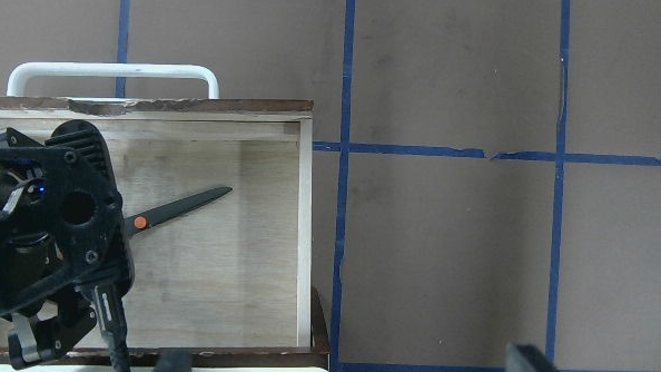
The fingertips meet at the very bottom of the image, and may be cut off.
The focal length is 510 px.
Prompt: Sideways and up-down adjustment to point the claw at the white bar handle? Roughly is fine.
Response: left 0.24 m / up 0.11 m

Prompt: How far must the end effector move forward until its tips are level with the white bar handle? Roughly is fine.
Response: 0.27 m

